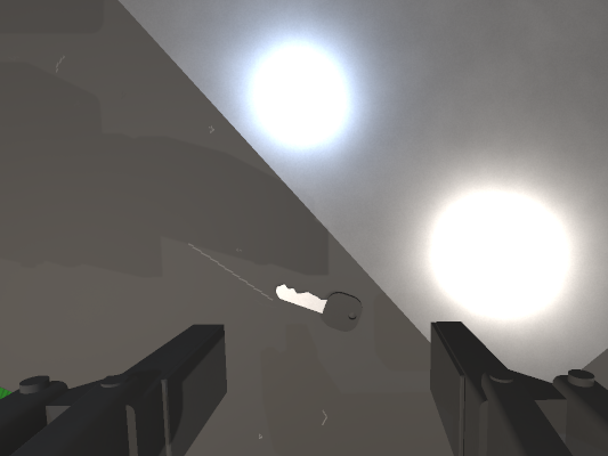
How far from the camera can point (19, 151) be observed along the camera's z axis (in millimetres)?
232

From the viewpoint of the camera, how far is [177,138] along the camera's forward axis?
0.724 ft

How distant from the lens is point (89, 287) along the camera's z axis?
235 millimetres

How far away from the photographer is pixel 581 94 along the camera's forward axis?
19.2 centimetres

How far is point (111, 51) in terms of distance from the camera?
220mm

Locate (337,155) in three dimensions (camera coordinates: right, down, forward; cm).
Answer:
(1.8, -3.6, 21.1)

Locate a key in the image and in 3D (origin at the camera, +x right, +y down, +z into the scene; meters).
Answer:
(327,307), at (0.013, 0.041, 0.217)

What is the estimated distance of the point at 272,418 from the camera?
0.231 metres

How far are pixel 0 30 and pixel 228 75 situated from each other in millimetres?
108

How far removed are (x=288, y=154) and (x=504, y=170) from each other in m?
0.108

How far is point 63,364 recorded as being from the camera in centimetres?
24.2

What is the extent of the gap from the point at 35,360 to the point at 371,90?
223 mm

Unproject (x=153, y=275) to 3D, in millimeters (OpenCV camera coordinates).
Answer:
(-75, 25, 230)

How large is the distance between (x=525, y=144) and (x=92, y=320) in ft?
0.782

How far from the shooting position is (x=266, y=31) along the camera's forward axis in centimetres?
20.9
